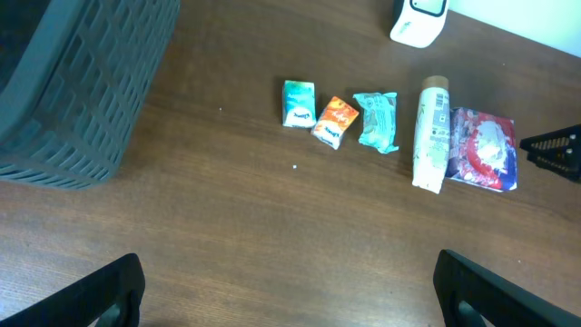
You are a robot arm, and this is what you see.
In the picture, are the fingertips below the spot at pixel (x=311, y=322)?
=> no
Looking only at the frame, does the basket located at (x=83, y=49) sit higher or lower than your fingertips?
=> higher
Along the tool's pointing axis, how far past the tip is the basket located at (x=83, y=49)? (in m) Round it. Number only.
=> 0.18
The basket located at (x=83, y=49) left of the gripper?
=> yes
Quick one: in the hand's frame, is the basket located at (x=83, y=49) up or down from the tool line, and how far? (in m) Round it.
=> up: 0.05
